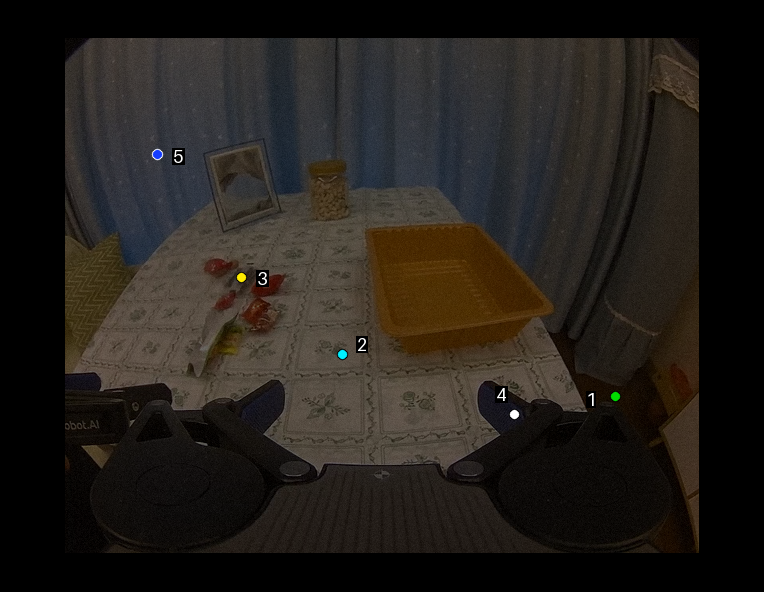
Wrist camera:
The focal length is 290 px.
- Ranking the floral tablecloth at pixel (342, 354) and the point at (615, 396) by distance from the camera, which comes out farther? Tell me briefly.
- The point at (615, 396), it's more distant.
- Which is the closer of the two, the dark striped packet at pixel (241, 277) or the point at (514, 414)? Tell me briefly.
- The nearer one is the point at (514, 414).
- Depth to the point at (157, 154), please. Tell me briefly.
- Maybe 0.747 m.
